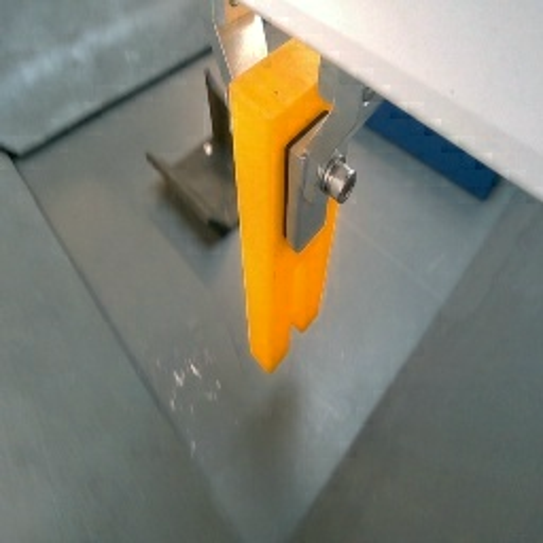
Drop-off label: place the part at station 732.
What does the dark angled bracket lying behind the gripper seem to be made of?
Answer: Metal
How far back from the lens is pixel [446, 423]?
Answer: About 21.6 cm.
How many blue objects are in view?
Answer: One
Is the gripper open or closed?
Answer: The gripper looks closed, or very nearly so.
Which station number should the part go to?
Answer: Station 732
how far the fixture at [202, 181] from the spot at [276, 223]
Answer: Around 29.1 cm, point to point.
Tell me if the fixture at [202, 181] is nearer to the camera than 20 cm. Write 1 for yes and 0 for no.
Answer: 0
